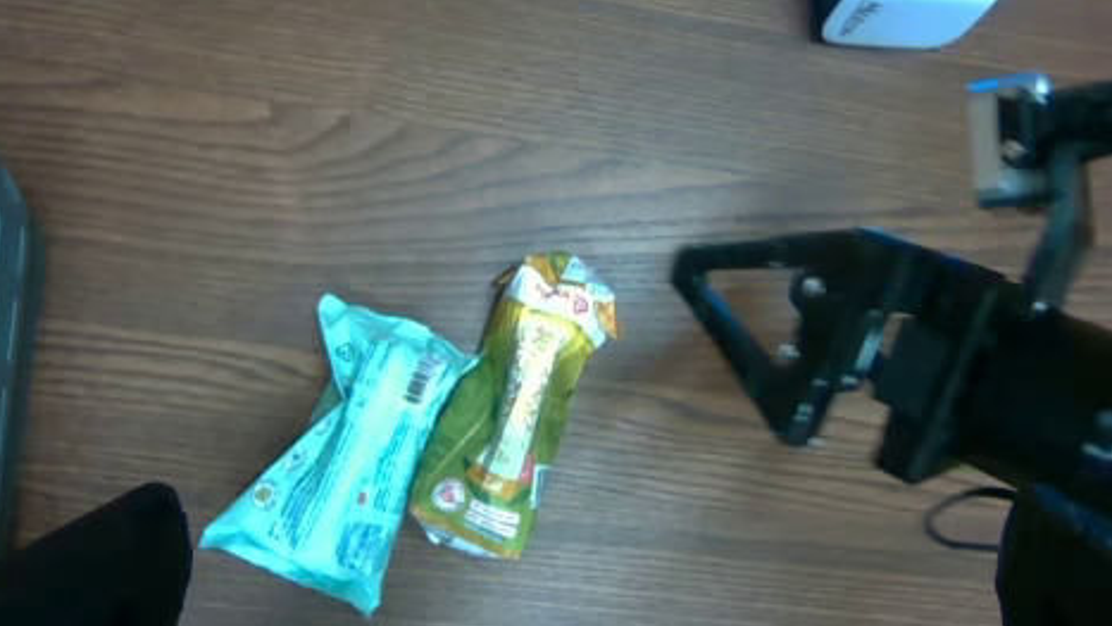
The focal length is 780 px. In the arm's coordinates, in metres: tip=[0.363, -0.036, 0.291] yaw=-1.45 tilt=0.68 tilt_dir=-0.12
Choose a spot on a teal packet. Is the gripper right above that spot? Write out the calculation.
Teal packet: at (310, 524)
Going straight down, the gripper lands at: (469, 445)
Offset right in the picture: about -0.068 m
Offset up in the picture: about -0.034 m
Picture right, in the arm's axes = (cos(yaw), sin(yaw)) = (cos(-1.45), sin(-1.45)) = (0.121, -0.993)
Picture up, in the arm's axes = (-sin(yaw), cos(yaw)) = (0.993, 0.121)
Move = offset right * picture right + offset up * picture up = -0.068 * (0.121, -0.993) + (-0.034) * (0.993, 0.121) = (-0.042, 0.063) m
Goal = tip + move = (0.363, -0.036) + (-0.042, 0.063) = (0.321, 0.027) m
Length of the move = sqrt((-0.042)^2 + 0.063^2) = 0.076 m
Lined up (within 0.02 m)? 0.076 >= 0.02, so no
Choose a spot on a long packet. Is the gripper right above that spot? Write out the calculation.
Long packet: at (491, 453)
Going straight down, the gripper lands at: (469, 445)
Offset right in the picture: about 0.010 m
Offset up in the picture: about -0.003 m
Picture right, in the arm's axes = (cos(yaw), sin(yaw)) = (cos(-1.45), sin(-1.45)) = (0.121, -0.993)
Picture up, in the arm's axes = (-sin(yaw), cos(yaw)) = (0.993, 0.121)
Move = offset right * picture right + offset up * picture up = 0.010 * (0.121, -0.993) + (-0.003) * (0.993, 0.121) = (-0.002, -0.010) m
Goal = tip + move = (0.363, -0.036) + (-0.002, -0.010) = (0.361, -0.046) m
Length of the move = sqrt((-0.002)^2 + (-0.010)^2) = 0.010 m
Lined up (within 0.02 m)? 0.010 < 0.02, so yes
